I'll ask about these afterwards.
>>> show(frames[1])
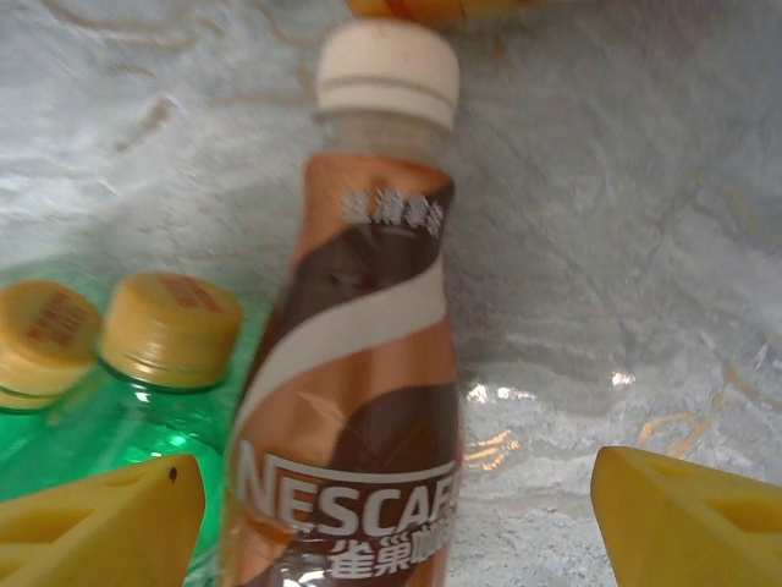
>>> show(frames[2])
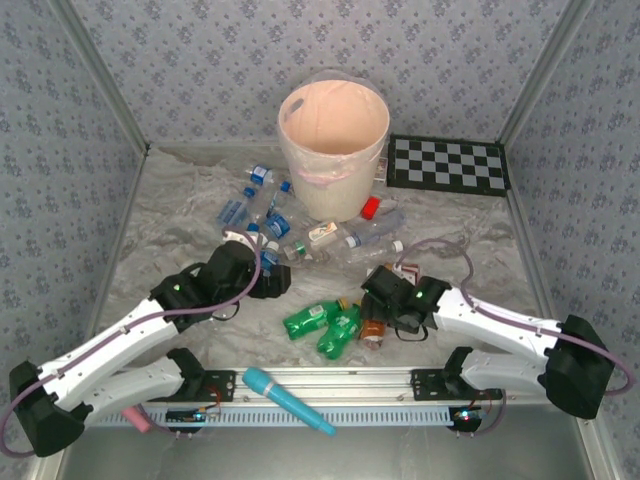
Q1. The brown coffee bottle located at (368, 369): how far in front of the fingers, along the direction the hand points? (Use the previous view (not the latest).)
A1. Something like 0.8 centimetres.

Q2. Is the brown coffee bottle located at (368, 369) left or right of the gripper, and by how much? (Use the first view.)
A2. Close to 0.6 centimetres left.

